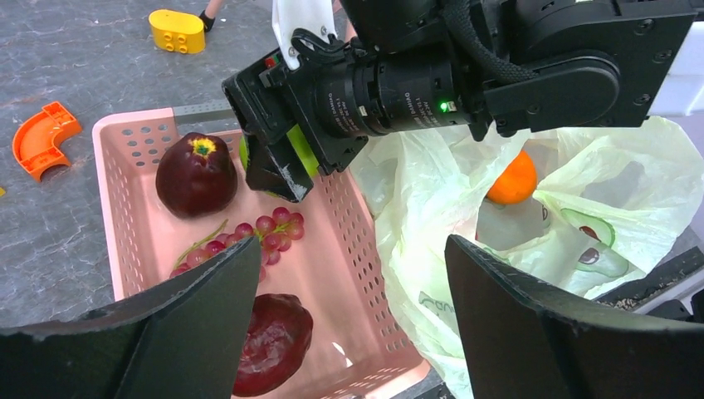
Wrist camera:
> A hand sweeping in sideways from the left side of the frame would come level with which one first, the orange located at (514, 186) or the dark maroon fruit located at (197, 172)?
The dark maroon fruit
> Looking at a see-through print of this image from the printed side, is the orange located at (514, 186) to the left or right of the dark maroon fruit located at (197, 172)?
Right
